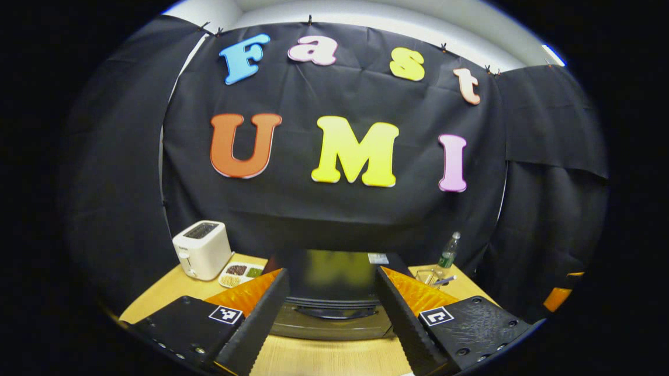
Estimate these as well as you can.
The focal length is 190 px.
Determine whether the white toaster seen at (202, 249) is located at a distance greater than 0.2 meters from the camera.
Yes.
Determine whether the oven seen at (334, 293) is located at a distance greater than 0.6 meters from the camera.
No.
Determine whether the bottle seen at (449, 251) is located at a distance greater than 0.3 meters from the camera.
Yes.
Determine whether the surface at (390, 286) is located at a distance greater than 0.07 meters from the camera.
Yes.
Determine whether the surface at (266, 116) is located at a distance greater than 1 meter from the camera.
No.
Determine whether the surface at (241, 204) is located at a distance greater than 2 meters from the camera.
No.
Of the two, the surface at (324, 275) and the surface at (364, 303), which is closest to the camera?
surface at (364, 303)
